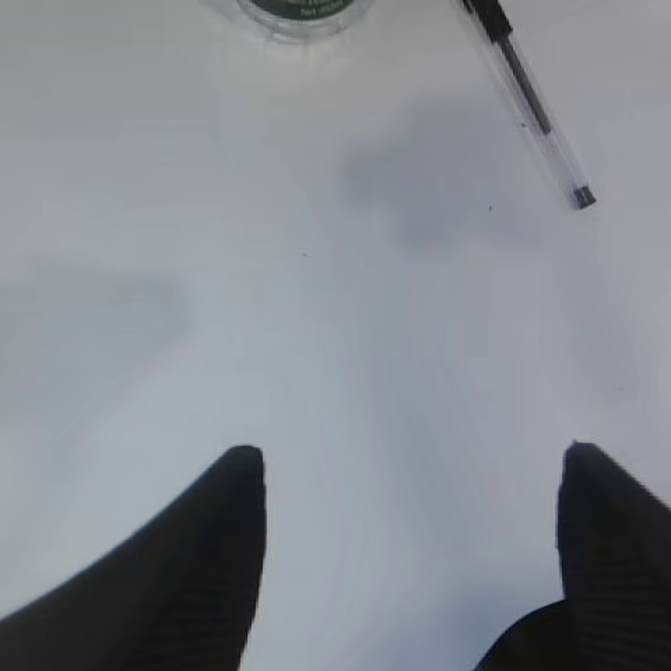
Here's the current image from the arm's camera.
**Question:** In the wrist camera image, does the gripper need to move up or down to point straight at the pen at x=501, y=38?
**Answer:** up

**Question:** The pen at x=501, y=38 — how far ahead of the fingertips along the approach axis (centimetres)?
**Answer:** 22.5 cm

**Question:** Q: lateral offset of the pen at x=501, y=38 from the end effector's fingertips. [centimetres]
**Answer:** right: 4.0 cm

